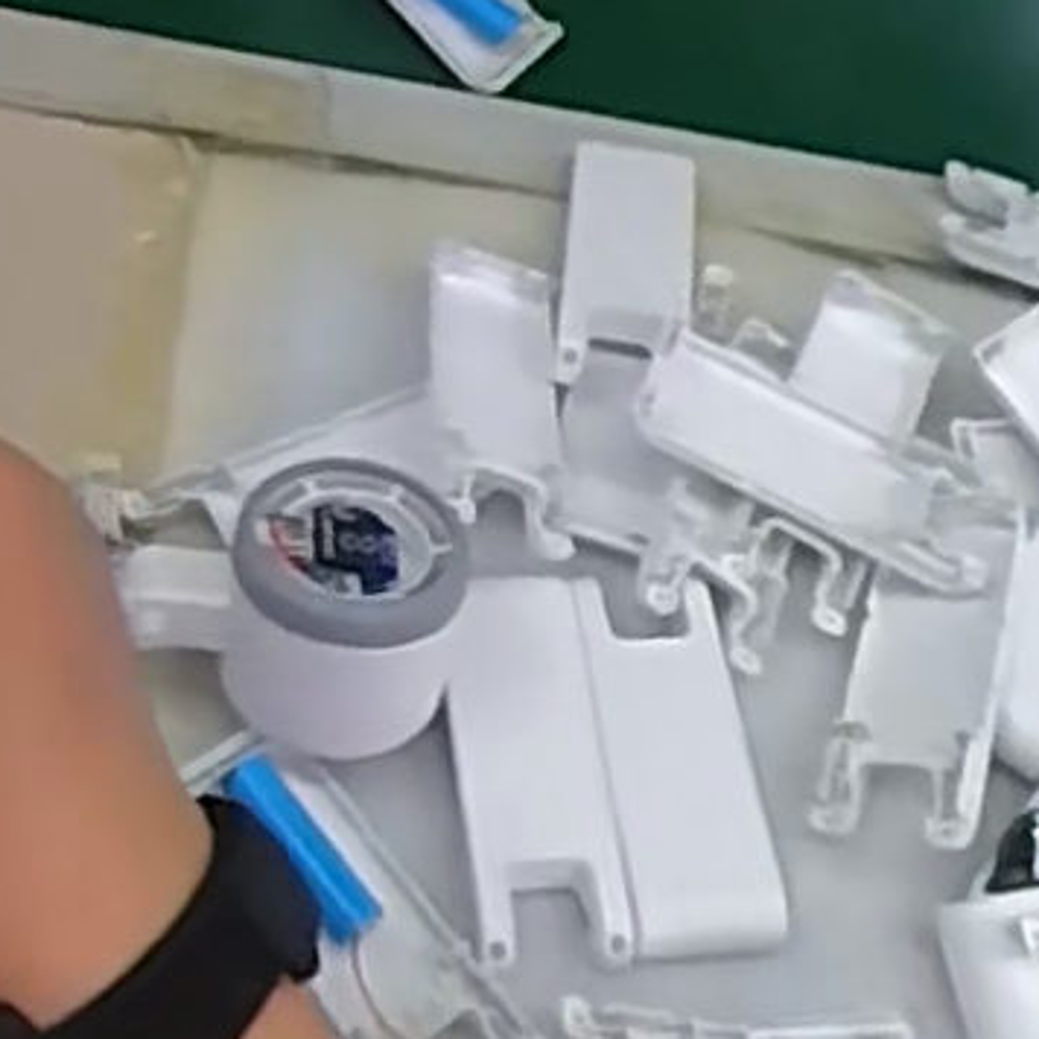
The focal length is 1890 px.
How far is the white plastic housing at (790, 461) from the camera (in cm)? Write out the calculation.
Edge pixels: (639, 392), (989, 567)
Physical span: about 11.2 cm
Span in pixels = sqrt((989 - 639)^2 + (567 - 392)^2) = 391 px
Distance from the camera = focal length * physical span / span in pixels = 1890 * 11.2 / 391 = 54.1 cm
